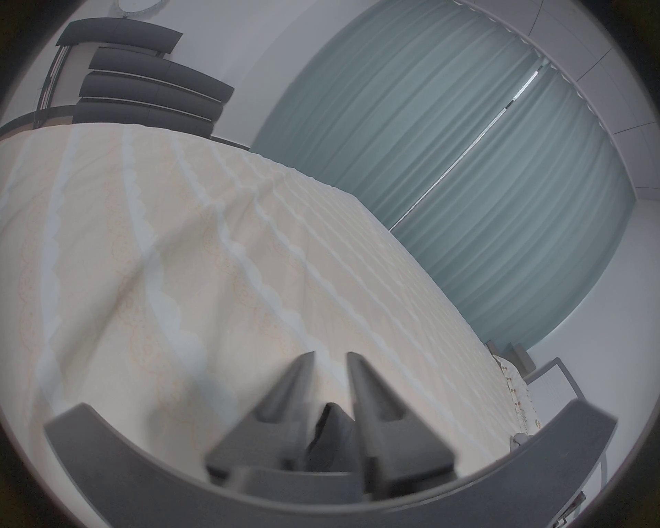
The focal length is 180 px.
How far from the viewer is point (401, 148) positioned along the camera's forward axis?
112.4cm

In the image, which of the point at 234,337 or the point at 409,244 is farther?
the point at 409,244

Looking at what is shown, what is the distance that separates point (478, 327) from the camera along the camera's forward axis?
1.160 metres

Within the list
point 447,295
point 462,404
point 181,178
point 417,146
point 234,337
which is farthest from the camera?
point 447,295

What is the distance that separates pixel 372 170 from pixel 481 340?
170.4cm

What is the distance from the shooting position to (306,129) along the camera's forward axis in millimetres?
1390

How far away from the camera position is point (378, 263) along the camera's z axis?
41.1 cm

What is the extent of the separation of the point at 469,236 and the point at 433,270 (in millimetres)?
364

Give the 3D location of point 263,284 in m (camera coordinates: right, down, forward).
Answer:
(-0.056, 0.018, 0.148)

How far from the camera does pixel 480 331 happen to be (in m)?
1.160

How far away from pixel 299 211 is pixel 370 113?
142.4 centimetres

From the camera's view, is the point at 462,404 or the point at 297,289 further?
the point at 462,404

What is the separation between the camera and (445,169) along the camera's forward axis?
1.033 meters

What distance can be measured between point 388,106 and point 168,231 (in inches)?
64.68

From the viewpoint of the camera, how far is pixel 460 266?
1.131m

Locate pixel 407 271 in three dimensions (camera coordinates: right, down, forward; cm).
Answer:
(27.2, 2.7, 58.2)

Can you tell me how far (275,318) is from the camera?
0.133m

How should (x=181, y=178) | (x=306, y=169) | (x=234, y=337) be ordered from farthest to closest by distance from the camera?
(x=306, y=169) > (x=181, y=178) > (x=234, y=337)

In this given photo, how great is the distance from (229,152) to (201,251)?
0.286 meters

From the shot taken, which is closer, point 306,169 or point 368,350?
point 368,350

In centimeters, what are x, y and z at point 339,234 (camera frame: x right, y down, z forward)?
(2.3, -6.0, 36.7)

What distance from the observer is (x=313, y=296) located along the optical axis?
18.1 centimetres

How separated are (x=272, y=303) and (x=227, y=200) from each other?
143 millimetres
